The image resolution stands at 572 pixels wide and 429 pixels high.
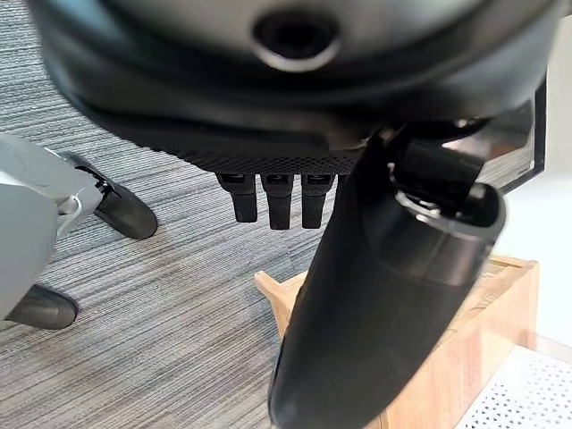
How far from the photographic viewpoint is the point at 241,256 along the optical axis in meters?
0.635

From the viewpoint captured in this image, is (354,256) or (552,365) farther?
(552,365)

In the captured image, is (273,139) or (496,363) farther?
(496,363)

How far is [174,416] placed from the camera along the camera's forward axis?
632mm

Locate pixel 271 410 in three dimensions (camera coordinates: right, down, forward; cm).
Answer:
(-1.1, 7.4, 10.9)

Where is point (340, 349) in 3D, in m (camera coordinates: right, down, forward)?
(0.012, 0.037, 0.080)

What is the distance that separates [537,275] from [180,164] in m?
0.680

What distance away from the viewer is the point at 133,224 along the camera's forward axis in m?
0.500

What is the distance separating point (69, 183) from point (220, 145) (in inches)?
13.12

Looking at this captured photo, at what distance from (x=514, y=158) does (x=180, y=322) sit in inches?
49.10

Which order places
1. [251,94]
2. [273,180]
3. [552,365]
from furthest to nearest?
[552,365], [273,180], [251,94]

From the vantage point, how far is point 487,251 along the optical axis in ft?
0.206

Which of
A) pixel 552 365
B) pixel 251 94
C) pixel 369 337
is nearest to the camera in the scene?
pixel 251 94

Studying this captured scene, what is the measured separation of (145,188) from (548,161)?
4.878 feet

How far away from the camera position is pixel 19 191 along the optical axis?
0.205 metres

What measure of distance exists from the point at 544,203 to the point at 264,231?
0.907 m

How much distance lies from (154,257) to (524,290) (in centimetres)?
67.3

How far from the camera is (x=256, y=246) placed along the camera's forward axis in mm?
645

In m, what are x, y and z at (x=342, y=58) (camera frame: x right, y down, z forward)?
(0.008, -0.029, 0.047)

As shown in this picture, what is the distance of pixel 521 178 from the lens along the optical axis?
105.8 cm

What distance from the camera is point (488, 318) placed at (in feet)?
1.298

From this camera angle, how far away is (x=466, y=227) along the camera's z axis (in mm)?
61
